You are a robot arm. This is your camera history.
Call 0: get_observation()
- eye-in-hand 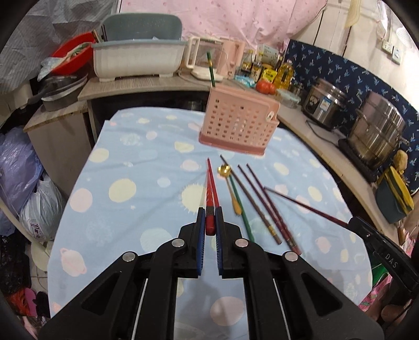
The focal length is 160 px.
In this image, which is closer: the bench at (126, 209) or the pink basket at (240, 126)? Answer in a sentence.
In this photo, of the bench at (126, 209) and the pink basket at (240, 126), the one closer to the camera is the bench.

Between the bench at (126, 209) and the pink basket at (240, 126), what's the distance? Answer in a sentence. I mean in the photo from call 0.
The actual distance between the bench at (126, 209) and the pink basket at (240, 126) is close to 30.1 cm.

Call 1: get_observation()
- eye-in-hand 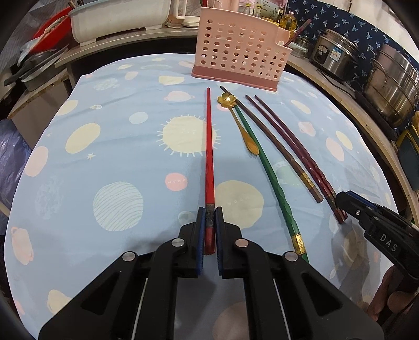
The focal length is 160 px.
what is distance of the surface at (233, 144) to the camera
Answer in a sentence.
Along the camera's viewing axis, the surface at (233, 144) is 17.7 cm out.

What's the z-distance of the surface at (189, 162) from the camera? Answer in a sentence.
The picture puts the surface at (189, 162) at a depth of 15.4 cm.

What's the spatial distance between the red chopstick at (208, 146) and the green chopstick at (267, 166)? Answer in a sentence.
The actual distance between the red chopstick at (208, 146) and the green chopstick at (267, 166) is close to 6.4 cm.

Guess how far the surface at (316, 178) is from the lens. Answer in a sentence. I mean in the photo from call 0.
In camera coordinates, the surface at (316, 178) has a depth of 41.9 cm.

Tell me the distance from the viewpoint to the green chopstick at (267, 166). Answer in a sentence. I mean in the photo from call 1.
Relative to the camera, the green chopstick at (267, 166) sits at a depth of 16.3 cm.

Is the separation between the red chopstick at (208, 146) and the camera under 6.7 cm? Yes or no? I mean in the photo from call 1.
no

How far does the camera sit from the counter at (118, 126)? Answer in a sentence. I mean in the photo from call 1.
The distance from the camera to the counter at (118, 126) is 17.0 cm.

